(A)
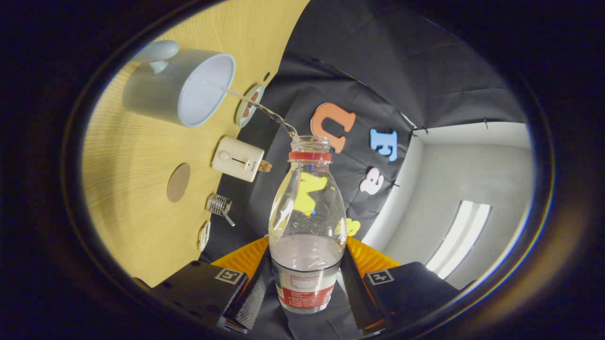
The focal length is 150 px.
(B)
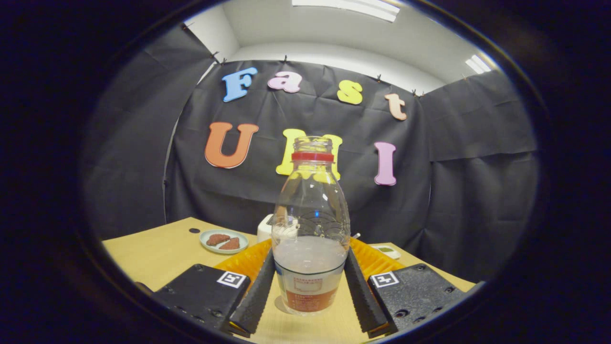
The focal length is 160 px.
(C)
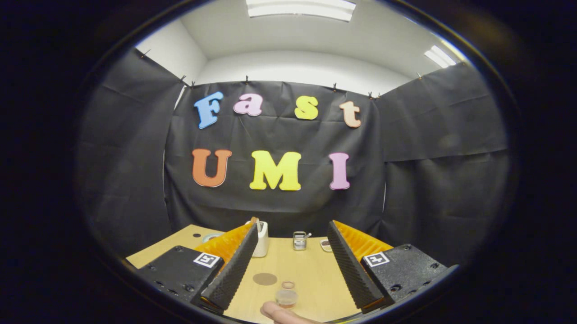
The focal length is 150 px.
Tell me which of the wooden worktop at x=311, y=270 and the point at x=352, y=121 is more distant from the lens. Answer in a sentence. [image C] Out of the wooden worktop at x=311, y=270 and the point at x=352, y=121, the one further from the camera is the point at x=352, y=121.
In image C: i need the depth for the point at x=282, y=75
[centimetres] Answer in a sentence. The point at x=282, y=75 has a depth from the camera of 113.4 cm.
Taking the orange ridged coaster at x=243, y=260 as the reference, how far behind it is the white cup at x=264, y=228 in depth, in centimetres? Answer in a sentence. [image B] Compared with the orange ridged coaster at x=243, y=260, the white cup at x=264, y=228 is farther from the lens by 32.8 cm.
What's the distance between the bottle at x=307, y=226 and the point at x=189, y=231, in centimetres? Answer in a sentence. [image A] The segment joining the bottle at x=307, y=226 and the point at x=189, y=231 has a length of 52.9 cm.
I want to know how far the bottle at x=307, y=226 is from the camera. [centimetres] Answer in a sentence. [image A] The bottle at x=307, y=226 has a depth from the camera of 9.6 cm.
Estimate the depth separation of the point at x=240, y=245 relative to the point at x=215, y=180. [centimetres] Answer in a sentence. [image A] How much farther the point at x=240, y=245 is than the point at x=215, y=180 from the camera: 33.6 cm.
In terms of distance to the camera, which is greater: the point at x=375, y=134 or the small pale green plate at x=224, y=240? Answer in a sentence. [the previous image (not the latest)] Out of the point at x=375, y=134 and the small pale green plate at x=224, y=240, the one further from the camera is the point at x=375, y=134.
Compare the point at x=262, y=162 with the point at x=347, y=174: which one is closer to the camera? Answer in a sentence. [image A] Measured from the camera, the closer of the point at x=262, y=162 and the point at x=347, y=174 is the point at x=262, y=162.
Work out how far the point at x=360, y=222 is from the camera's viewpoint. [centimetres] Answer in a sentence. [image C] The estimated depth of the point at x=360, y=222 from the camera is 102.1 cm.
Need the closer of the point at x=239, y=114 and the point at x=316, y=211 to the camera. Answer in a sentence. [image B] Between the point at x=239, y=114 and the point at x=316, y=211, the one more in the foreground is the point at x=316, y=211.
